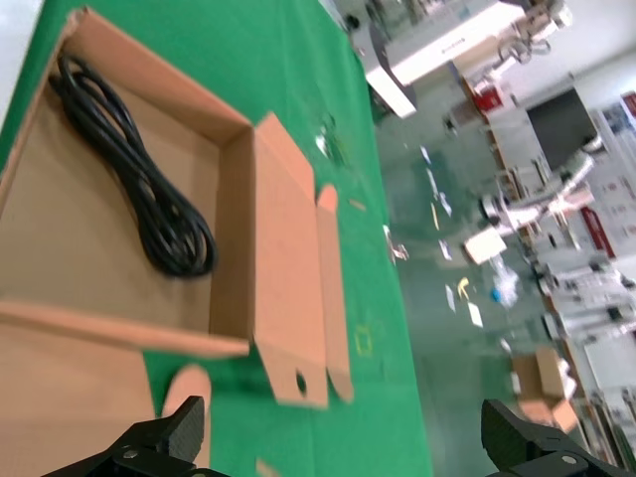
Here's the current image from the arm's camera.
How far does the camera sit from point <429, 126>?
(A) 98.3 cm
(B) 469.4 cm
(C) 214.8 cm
B
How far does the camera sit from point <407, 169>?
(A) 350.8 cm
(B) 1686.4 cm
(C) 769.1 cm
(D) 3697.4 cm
A
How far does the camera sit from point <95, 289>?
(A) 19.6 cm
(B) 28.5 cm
B
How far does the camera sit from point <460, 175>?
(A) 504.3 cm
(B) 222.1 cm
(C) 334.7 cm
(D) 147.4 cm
A
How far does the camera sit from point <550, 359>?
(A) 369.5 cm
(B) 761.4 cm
A
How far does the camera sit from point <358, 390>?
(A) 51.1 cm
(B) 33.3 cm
A
